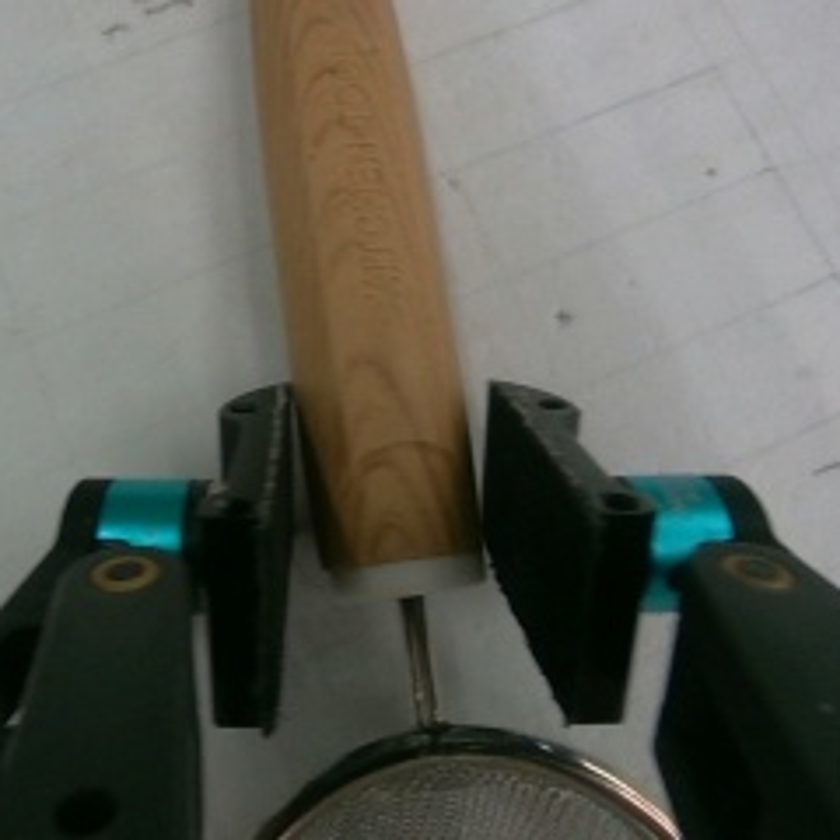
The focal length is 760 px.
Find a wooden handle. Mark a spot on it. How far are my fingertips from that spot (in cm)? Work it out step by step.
Where the fingertips would meet: at (370, 463), depth ≈ 11.2 cm
Wooden handle: at (376, 376), depth ≈ 9.4 cm
Ahead = object depth - fingertip depth = 9.4 - 11.2 = -1.8 cm
Right of the fingertips ≈ -0.1 cm
Down from the fingertips ≈ -1.2 cm
Total distance = √(ahead² + right² + down²) = √((-1.8)² + (-0.1)² + (-1.2)²) = 2.2 cm
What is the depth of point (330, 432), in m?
0.09
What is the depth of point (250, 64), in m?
0.12
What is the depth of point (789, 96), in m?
0.12
